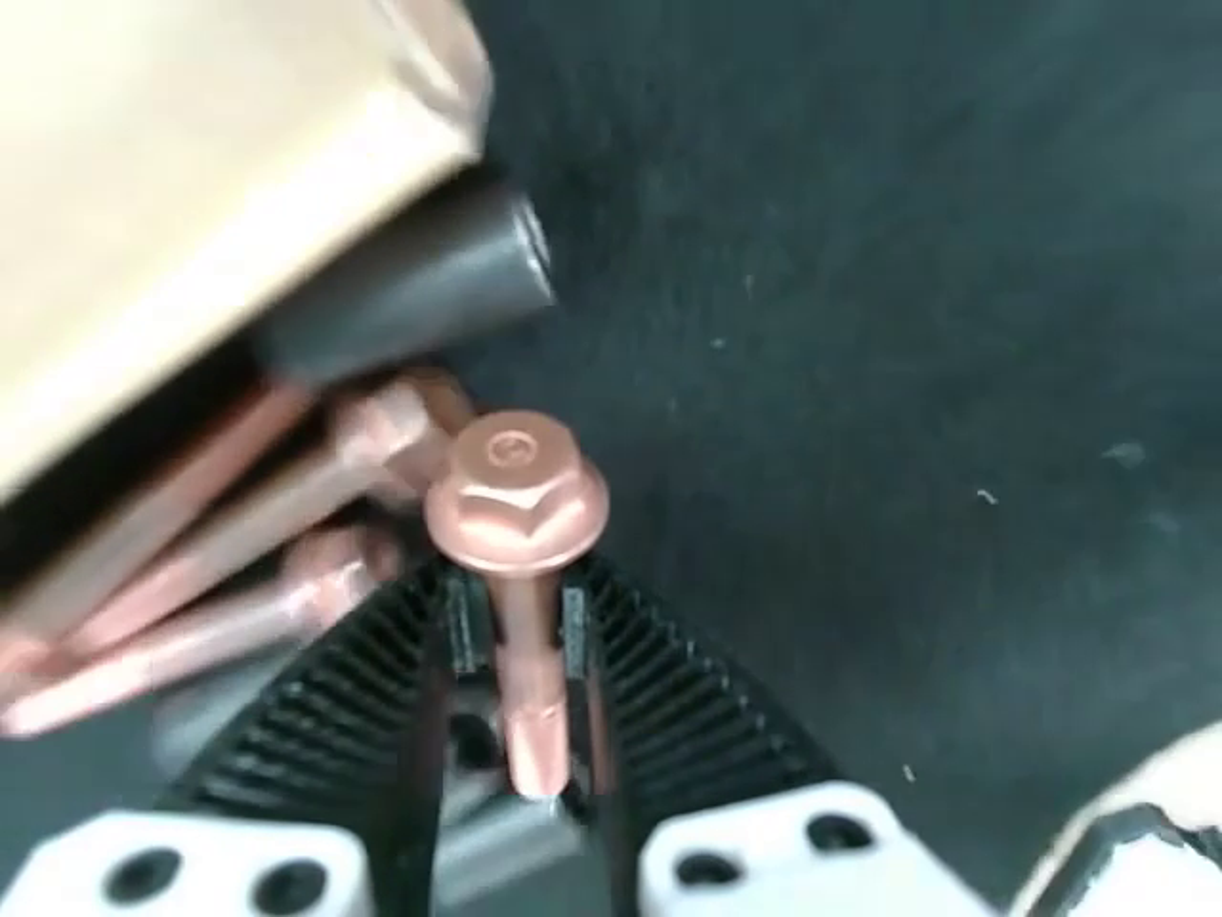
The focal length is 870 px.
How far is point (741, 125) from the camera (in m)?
0.119
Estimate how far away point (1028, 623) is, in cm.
16.4
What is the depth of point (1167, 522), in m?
0.152
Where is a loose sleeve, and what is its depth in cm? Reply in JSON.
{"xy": [411, 285], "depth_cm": 11.6}
